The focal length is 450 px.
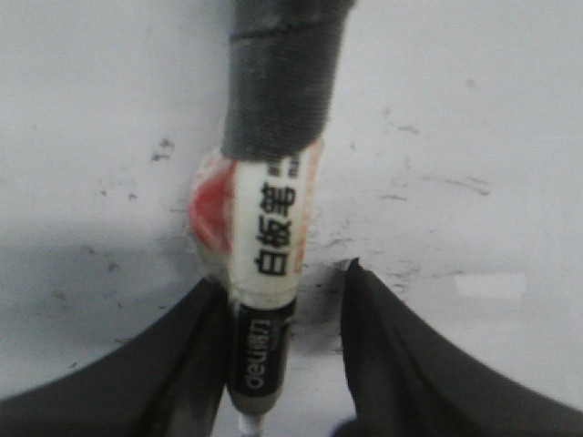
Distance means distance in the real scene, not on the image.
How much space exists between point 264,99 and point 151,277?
71 millimetres

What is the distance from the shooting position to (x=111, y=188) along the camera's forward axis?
0.115 metres

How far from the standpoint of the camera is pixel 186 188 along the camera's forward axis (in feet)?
0.375

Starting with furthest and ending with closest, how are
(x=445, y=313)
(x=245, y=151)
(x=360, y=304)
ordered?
(x=445, y=313), (x=360, y=304), (x=245, y=151)

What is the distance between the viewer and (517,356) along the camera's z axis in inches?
5.48

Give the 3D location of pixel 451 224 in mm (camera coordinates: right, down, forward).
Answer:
(42, 7, 118)

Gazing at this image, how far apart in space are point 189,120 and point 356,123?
0.039 metres

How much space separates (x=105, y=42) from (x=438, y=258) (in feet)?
0.323

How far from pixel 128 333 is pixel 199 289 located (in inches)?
1.86

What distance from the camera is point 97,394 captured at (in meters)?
0.065

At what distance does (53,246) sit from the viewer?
4.86 inches

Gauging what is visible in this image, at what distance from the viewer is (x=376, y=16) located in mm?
95

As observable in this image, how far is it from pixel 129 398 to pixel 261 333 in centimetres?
4.3

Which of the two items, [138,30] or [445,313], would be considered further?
[445,313]

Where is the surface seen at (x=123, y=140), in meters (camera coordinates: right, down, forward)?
(-0.041, -0.014, 0.109)

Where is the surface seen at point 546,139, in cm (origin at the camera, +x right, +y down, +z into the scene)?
(6.0, -1.4, 10.7)

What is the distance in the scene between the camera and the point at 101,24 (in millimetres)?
96

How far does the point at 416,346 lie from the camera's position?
82 mm

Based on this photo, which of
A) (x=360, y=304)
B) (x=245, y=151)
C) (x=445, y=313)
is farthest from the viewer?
(x=445, y=313)

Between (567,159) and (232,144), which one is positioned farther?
(567,159)

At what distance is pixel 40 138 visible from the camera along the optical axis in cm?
10.9

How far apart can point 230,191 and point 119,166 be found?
0.035m

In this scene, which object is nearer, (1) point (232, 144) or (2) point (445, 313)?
(1) point (232, 144)
